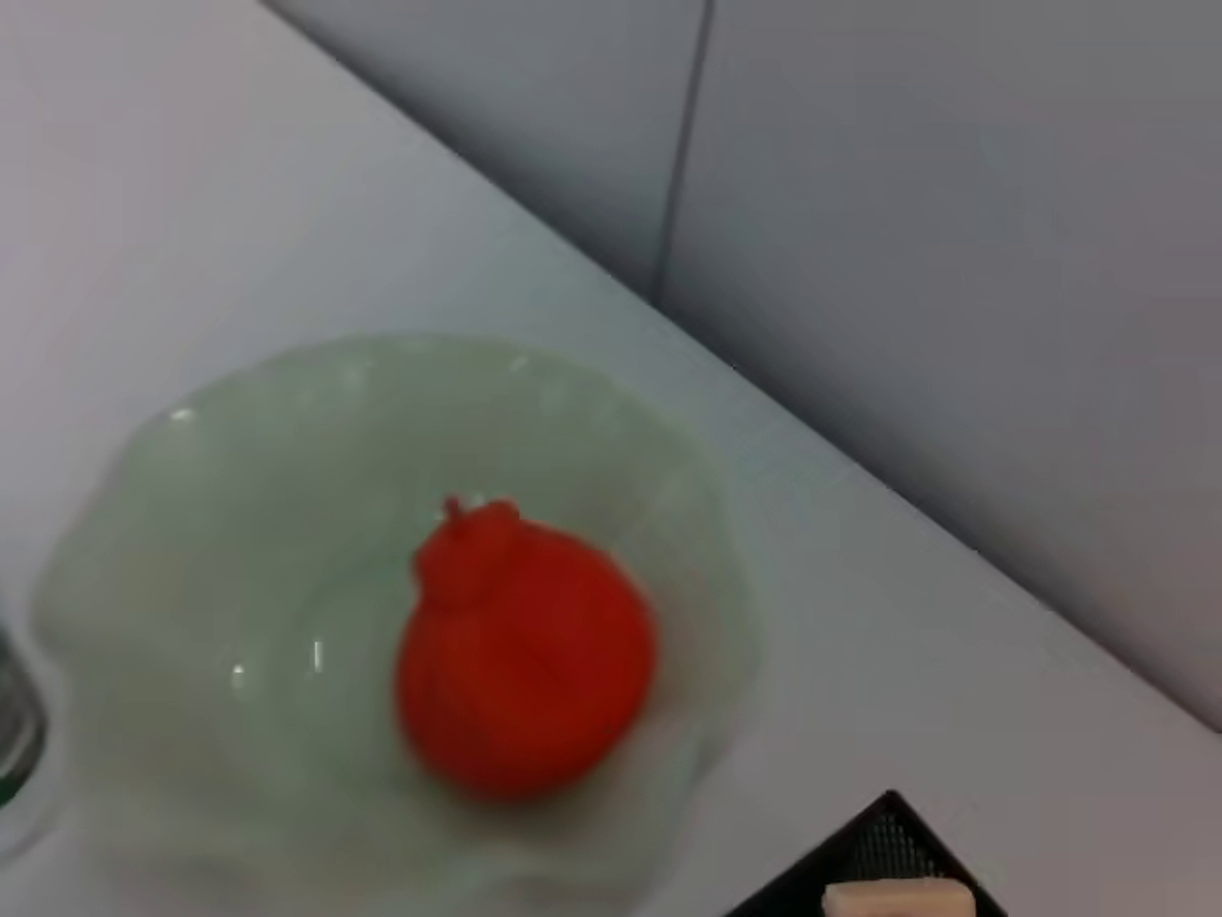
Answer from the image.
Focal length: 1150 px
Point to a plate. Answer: (212, 480)
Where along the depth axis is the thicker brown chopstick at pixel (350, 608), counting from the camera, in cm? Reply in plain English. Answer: I'd need a view that shows the thicker brown chopstick, and this one doesn't.
